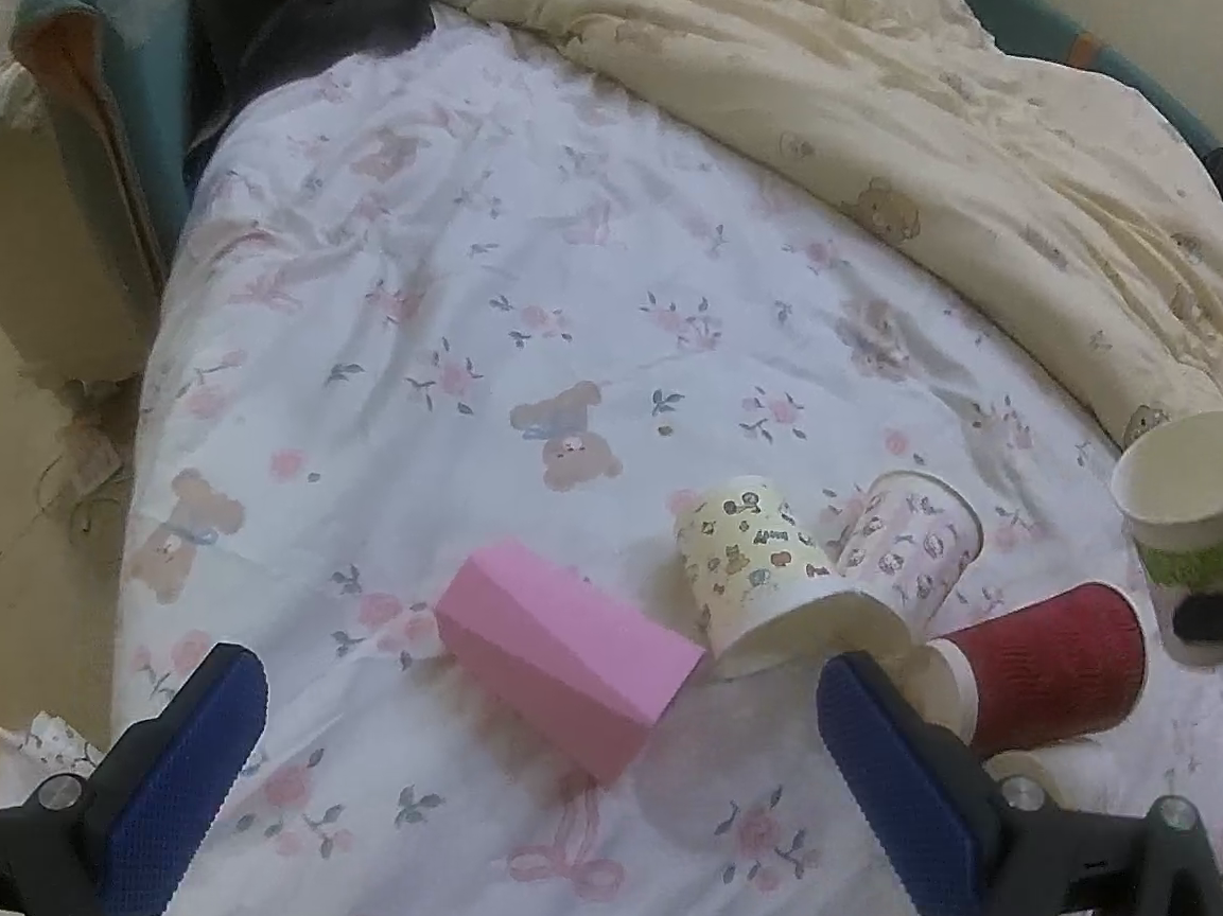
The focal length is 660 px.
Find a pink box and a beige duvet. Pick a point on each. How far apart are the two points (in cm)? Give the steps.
Pink box: pixel (556, 649), depth ≈ 22.3 cm
Beige duvet: pixel (1027, 180), depth ≈ 46.9 cm
Gap in the image plane ≈ 59.3 cm
Depth gap = 46.9 − 22.3 = 24.6 cm
Straight-line distance = √(gap in the image plane² + depth gap²) = √(59.3² + 24.6²) = 64.2 cm
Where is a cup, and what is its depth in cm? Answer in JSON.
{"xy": [774, 601], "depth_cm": 23.4}
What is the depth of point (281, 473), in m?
0.292
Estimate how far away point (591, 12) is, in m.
0.568
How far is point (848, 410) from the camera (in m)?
0.381
